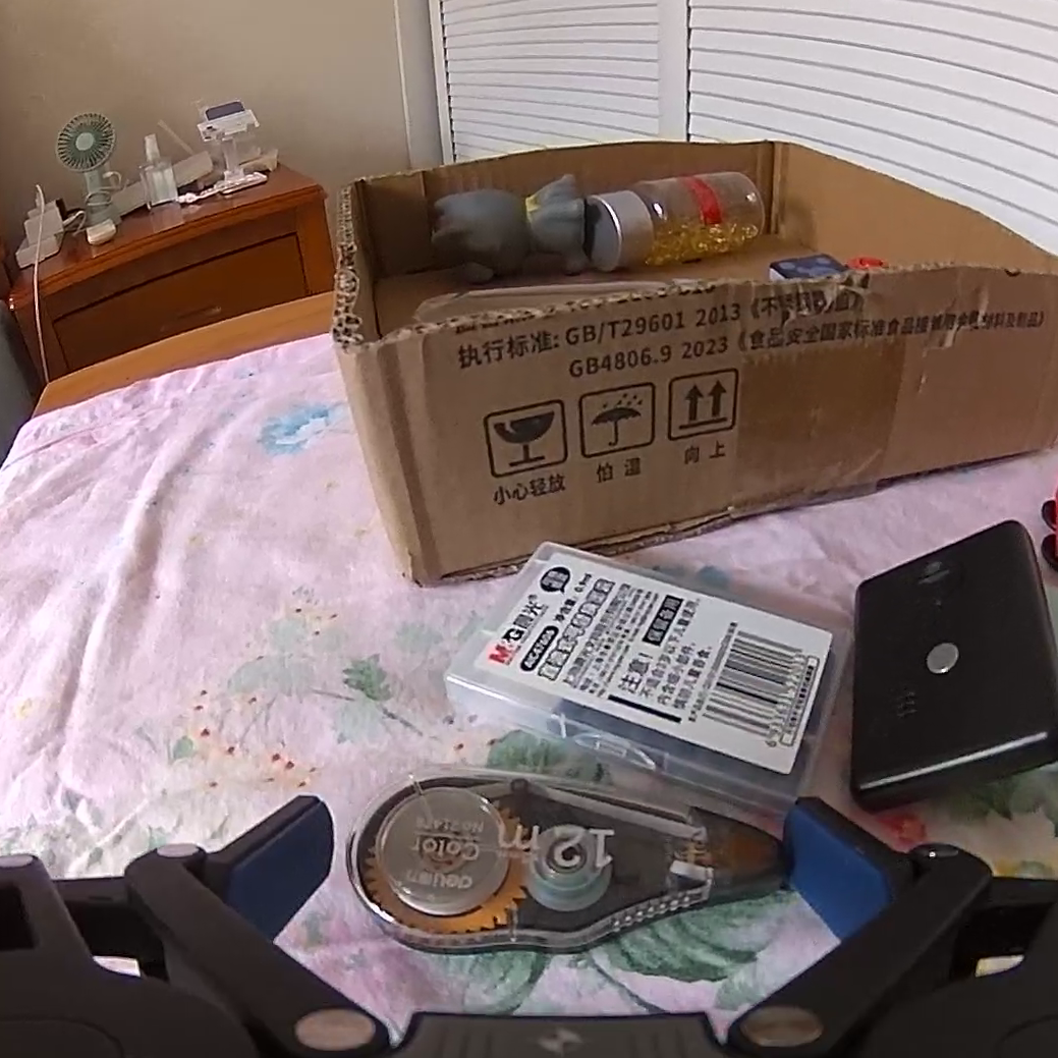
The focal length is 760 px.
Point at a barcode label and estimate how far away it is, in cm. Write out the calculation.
Location: (762, 684)
Edge pixels: (719, 671), (804, 705)
Size in the image = sqrt((804 - 719)^2 + (705 - 671)^2) = 92 px
Physical size: about 2.1 cm
Depth = focal length * physical size / size in the image = 760 * 2.1 / 92 = 17.3 cm
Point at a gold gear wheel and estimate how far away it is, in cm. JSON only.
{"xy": [491, 914], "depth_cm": 13.9}
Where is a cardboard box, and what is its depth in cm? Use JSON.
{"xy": [620, 419], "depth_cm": 18.8}
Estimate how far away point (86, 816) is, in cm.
16.2
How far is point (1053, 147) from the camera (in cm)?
36.3
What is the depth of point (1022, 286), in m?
0.188
